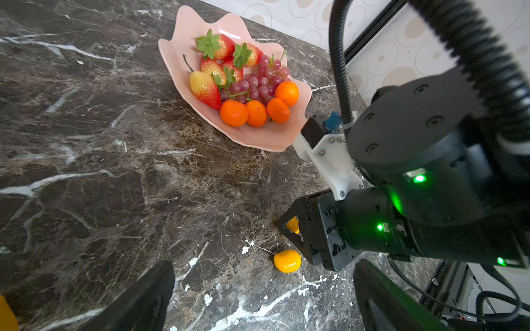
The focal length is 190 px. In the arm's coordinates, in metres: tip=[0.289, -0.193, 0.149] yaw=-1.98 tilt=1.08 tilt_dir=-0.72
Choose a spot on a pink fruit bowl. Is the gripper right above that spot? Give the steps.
Pink fruit bowl: at (271, 137)
Spot straight below the gripper: (194, 278)
Gap right in the image ≈ 0.081 m
Gap up in the image ≈ 0.188 m
Image right, in the arm's axes = (cos(yaw), sin(yaw)) = (cos(-1.98), sin(-1.98)) = (-0.398, -0.917)
Image up, in the arm's axes = (-sin(yaw), cos(yaw)) = (0.917, -0.398)
Move = gap right * image right + gap up * image up = 0.081 * (-0.398, -0.917) + 0.188 * (0.917, -0.398) = (0.140, -0.149) m
Target = tip + move = (0.289, -0.193) + (0.140, -0.149) = (0.429, -0.342) m
Distance to move = sqrt(0.140^2 + (-0.149)^2) = 0.204 m
Lined up (within 0.02 m)? 0.204 >= 0.02, so no
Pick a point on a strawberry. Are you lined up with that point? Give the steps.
Strawberry: at (203, 86)
Spot straight below the gripper: (194, 278)
Gap right in the image ≈ -0.038 m (measured in the arm's xy plane; from this camera angle, the point appears right of the landing spot)
Gap up in the image ≈ 0.206 m
Image right, in the arm's axes = (cos(yaw), sin(yaw)) = (cos(-1.98), sin(-1.98)) = (-0.398, -0.917)
Image up, in the arm's axes = (-sin(yaw), cos(yaw)) = (0.917, -0.398)
Move = gap right * image right + gap up * image up = -0.038 * (-0.398, -0.917) + 0.206 * (0.917, -0.398) = (0.204, -0.047) m
Target = tip + move = (0.289, -0.193) + (0.204, -0.047) = (0.493, -0.240) m
Distance to move = sqrt(0.204^2 + (-0.047)^2) = 0.209 m
Lined up (within 0.02 m)? 0.209 >= 0.02, so no
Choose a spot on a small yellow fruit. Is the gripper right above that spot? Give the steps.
Small yellow fruit: at (288, 260)
Spot straight below the gripper: (194, 278)
Gap right in the image ≈ 0.111 m
Gap up in the image ≈ 0.020 m
Image right, in the arm's axes = (cos(yaw), sin(yaw)) = (cos(-1.98), sin(-1.98)) = (-0.398, -0.917)
Image up, in the arm's axes = (-sin(yaw), cos(yaw)) = (0.917, -0.398)
Move = gap right * image right + gap up * image up = 0.111 * (-0.398, -0.917) + 0.020 * (0.917, -0.398) = (-0.026, -0.110) m
Target = tip + move = (0.289, -0.193) + (-0.026, -0.110) = (0.263, -0.303) m
Distance to move = sqrt((-0.026)^2 + (-0.110)^2) = 0.113 m
Lined up (within 0.02 m)? 0.113 >= 0.02, so no
